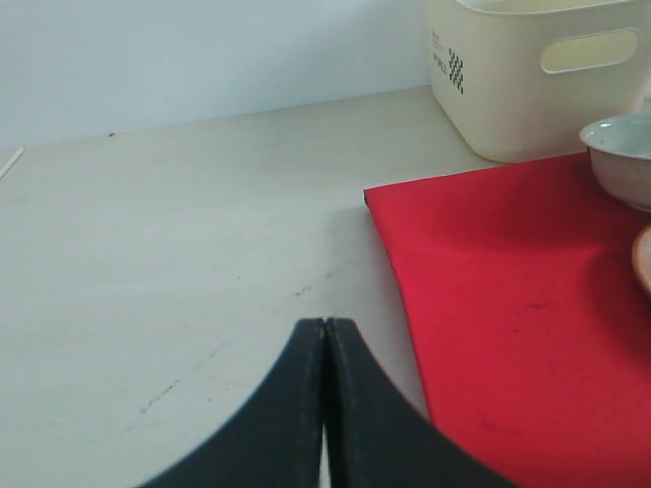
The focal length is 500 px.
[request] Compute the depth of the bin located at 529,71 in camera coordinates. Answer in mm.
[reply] It's 415 mm away.
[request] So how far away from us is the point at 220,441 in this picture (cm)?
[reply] 6.8 cm from the camera.
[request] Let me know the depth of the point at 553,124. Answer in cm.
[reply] Approximately 44.6 cm.
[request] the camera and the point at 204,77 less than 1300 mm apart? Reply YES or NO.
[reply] YES
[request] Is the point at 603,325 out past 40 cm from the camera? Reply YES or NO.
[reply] NO
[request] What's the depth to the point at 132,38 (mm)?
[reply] Maybe 602 mm.
